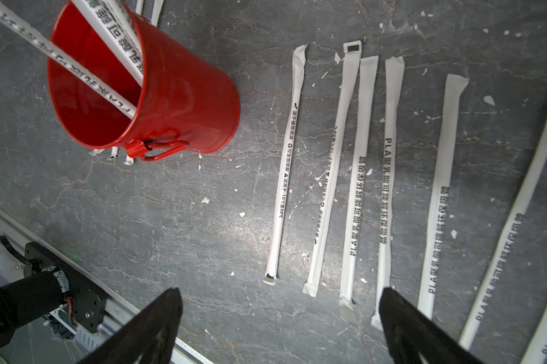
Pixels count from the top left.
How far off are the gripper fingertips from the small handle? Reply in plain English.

The small handle sits 14 centimeters from the gripper's fingertips.

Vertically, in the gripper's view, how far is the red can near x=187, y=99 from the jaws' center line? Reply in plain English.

In the end effector's frame, the red can's up/down displacement from the approach line is 7 centimeters up.

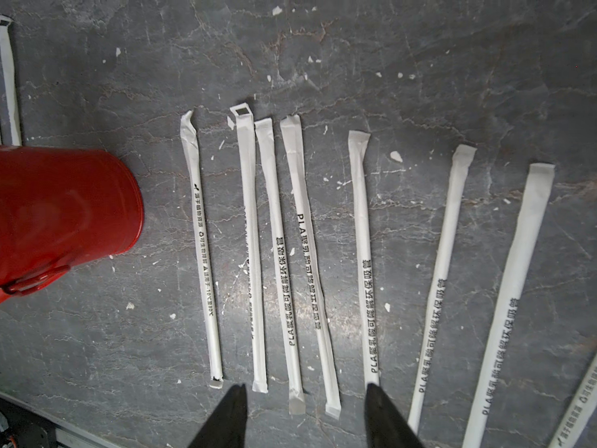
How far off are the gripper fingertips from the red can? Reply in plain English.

The red can sits 20 centimeters from the gripper's fingertips.

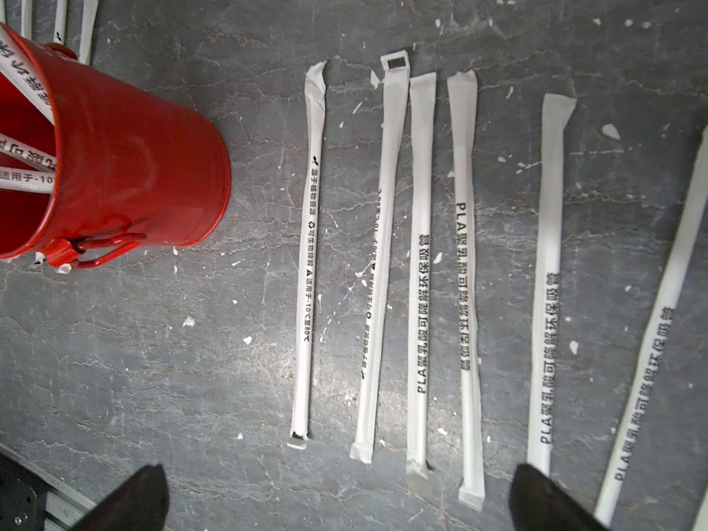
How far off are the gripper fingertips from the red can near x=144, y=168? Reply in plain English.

The red can sits 17 centimeters from the gripper's fingertips.

